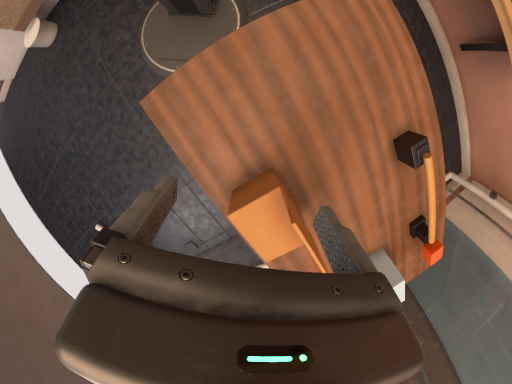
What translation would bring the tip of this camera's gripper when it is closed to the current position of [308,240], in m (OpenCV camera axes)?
(0.074, 0.056, 0.105)

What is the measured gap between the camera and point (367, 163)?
1.324ft

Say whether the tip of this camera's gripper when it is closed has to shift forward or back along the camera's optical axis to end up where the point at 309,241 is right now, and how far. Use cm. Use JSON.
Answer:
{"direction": "forward", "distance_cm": 11.1}

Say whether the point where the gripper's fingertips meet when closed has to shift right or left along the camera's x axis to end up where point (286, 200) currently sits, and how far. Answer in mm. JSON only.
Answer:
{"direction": "right", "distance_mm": 46}

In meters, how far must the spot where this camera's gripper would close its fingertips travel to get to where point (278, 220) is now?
0.195

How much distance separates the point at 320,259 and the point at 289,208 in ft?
0.332

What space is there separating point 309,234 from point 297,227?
0.352 ft

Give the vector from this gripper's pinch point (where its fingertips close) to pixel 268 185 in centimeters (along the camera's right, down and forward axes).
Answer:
(2.6, -1.9, 18.6)

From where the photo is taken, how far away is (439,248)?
39.0 cm

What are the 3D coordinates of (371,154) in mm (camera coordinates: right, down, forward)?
(255, -83, 395)

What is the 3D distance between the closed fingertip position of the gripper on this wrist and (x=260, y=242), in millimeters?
222

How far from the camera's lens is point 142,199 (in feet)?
0.338

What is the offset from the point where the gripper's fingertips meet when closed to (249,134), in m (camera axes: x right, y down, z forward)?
(-0.007, -0.117, 0.221)

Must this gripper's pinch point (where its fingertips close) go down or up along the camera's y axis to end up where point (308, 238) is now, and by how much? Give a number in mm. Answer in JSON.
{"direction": "down", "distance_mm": 56}

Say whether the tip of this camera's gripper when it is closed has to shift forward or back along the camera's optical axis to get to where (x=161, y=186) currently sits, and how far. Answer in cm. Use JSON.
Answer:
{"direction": "back", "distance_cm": 3.1}

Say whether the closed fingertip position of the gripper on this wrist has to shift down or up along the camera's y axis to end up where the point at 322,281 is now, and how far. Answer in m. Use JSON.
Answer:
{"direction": "down", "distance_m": 0.023}

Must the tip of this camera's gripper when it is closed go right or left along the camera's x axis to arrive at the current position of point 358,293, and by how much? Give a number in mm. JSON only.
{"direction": "right", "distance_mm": 42}

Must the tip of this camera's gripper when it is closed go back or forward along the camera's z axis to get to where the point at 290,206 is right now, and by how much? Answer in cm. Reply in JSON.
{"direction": "forward", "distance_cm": 11.5}

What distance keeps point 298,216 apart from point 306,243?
70 mm

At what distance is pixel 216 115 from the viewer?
1.166ft
